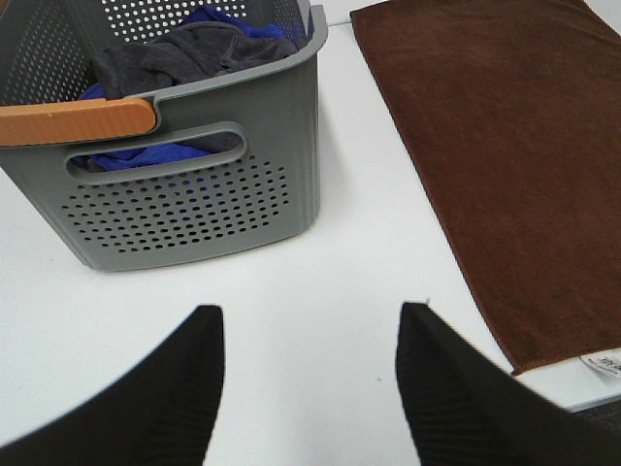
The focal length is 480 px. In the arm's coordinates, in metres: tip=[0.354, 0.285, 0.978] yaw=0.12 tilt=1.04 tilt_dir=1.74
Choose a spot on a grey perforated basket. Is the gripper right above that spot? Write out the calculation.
Grey perforated basket: at (248, 196)
Where the gripper would land: below the picture
Error right in the picture ≈ -0.059 m
Error up in the picture ≈ 0.199 m
Picture right, in the arm's axes = (cos(yaw), sin(yaw)) = (cos(0.12), sin(0.12)) = (0.993, 0.120)
Picture up, in the arm's axes = (-sin(yaw), cos(yaw)) = (-0.120, 0.993)
Move = error right × picture right + error up × picture up = -0.059 × (0.993, 0.120) + 0.199 × (-0.120, 0.993) = (-0.082, 0.191) m
Goal = tip + move = (0.354, 0.285) + (-0.082, 0.191) = (0.272, 0.476) m
Distance to move = √((-0.082)² + 0.191²) = 0.208 m
Lined up (within 0.02 m)? 0.208 ≥ 0.02, so no
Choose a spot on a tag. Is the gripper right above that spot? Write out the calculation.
Tag: at (606, 363)
Where the gripper would land: below the picture
Error right in the picture ≈ 0.206 m
Error up in the picture ≈ 0.085 m
Picture right, in the arm's axes = (cos(yaw), sin(yaw)) = (cos(0.12), sin(0.12)) = (0.993, 0.120)
Picture up, in the arm's axes = (-sin(yaw), cos(yaw)) = (-0.120, 0.993)
Move = error right × picture right + error up × picture up = 0.206 × (0.993, 0.120) + 0.085 × (-0.120, 0.993) = (0.194, 0.109) m
Goal = tip + move = (0.354, 0.285) + (0.194, 0.109) = (0.548, 0.394) m
Distance to move = √(0.194² + 0.109²) = 0.223 m
Lined up (within 0.02 m)? 0.223 ≥ 0.02, so no
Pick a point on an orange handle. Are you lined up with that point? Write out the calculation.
Orange handle: at (98, 118)
Where the gripper would land: below the picture
Error right in the picture ≈ -0.130 m
Error up in the picture ≈ 0.173 m
Picture right, in the arm's axes = (cos(yaw), sin(yaw)) = (cos(0.12), sin(0.12)) = (0.993, 0.120)
Picture up, in the arm's axes = (-sin(yaw), cos(yaw)) = (-0.120, 0.993)
Move = error right × picture right + error up × picture up = -0.130 × (0.993, 0.120) + 0.173 × (-0.120, 0.993) = (-0.150, 0.156) m
Goal = tip + move = (0.354, 0.285) + (-0.150, 0.156) = (0.204, 0.441) m
Distance to move = √((-0.150)² + 0.156²) = 0.216 m
Lined up (within 0.02 m)? 0.216 ≥ 0.02, so no
